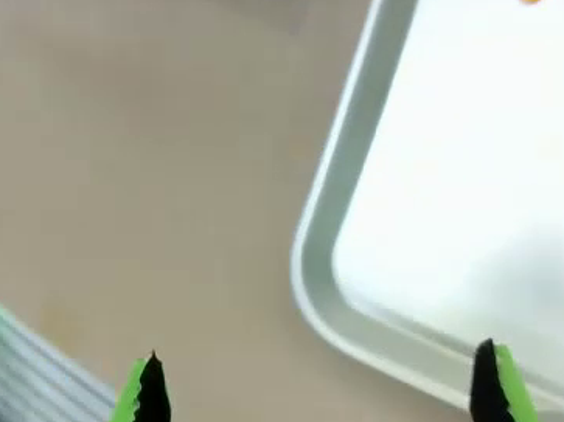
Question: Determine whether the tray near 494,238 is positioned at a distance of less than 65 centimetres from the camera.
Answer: yes

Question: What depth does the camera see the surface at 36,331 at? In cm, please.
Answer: 41.9

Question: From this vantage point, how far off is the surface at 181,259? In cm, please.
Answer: 35.6

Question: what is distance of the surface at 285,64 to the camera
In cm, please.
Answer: 31.4

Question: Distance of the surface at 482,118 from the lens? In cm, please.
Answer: 27.7

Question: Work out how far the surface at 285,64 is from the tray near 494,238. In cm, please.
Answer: 14.9

